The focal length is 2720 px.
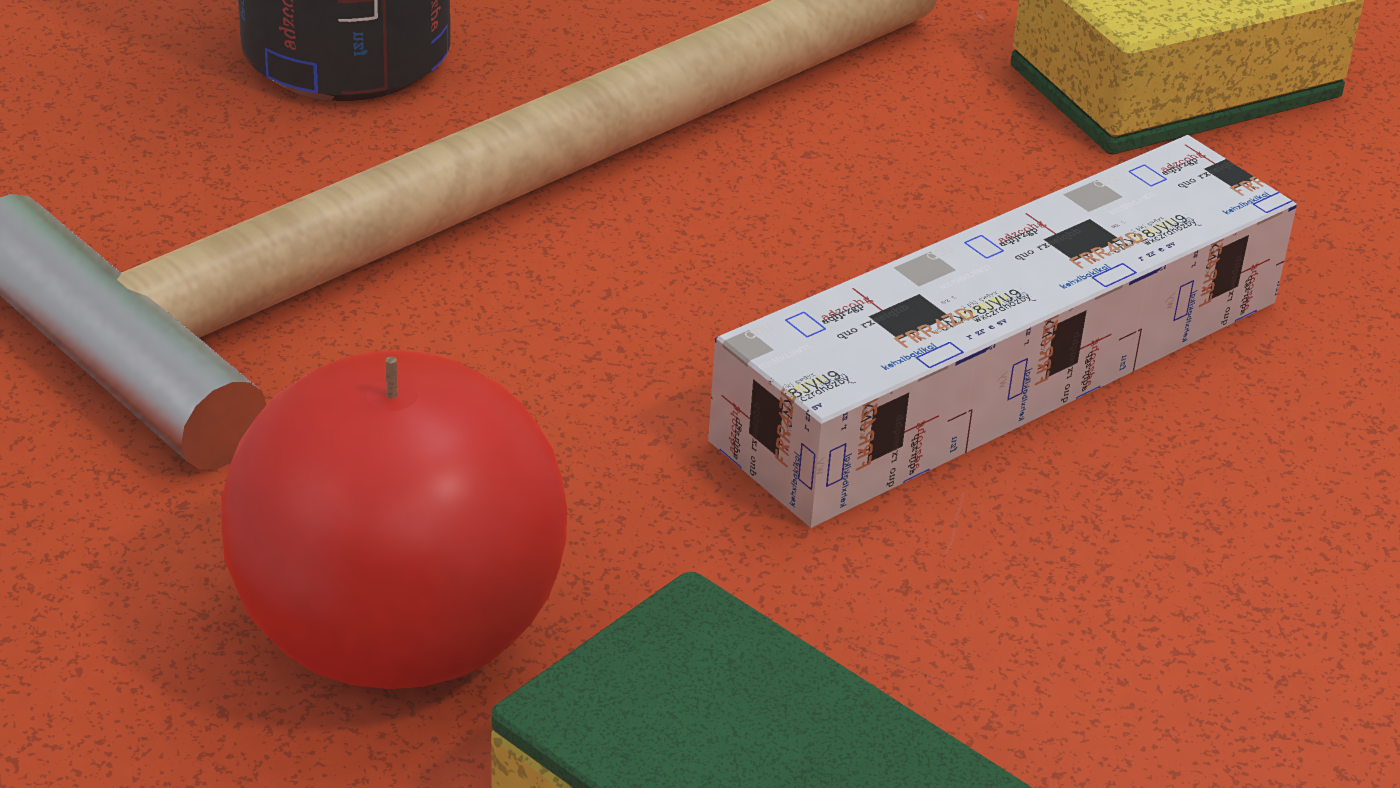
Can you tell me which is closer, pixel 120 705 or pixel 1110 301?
pixel 120 705

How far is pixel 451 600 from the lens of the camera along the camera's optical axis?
618 mm

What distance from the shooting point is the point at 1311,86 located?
88.7cm

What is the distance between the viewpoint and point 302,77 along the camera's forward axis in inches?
33.67

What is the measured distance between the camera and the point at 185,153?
0.838m

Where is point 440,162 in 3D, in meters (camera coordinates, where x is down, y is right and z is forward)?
(-0.068, -0.076, 0.796)

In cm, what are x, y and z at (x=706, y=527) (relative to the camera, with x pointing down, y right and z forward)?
(3.5, 0.2, 71.2)

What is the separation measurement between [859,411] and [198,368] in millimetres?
173

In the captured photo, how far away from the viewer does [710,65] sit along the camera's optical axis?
2.796 ft

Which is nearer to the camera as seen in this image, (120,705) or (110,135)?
(120,705)

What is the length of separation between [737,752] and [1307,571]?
0.186 m

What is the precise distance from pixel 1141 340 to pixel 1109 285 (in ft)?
0.100

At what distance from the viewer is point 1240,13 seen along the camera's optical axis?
2.817 feet

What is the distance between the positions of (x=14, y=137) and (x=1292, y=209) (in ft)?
1.270

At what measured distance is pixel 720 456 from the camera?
2.413 feet

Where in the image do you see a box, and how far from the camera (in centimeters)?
[994,327], 72.6 centimeters

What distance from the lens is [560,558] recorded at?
64.7cm

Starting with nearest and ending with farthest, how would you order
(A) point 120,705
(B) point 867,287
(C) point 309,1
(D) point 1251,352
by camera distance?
1. (A) point 120,705
2. (B) point 867,287
3. (D) point 1251,352
4. (C) point 309,1
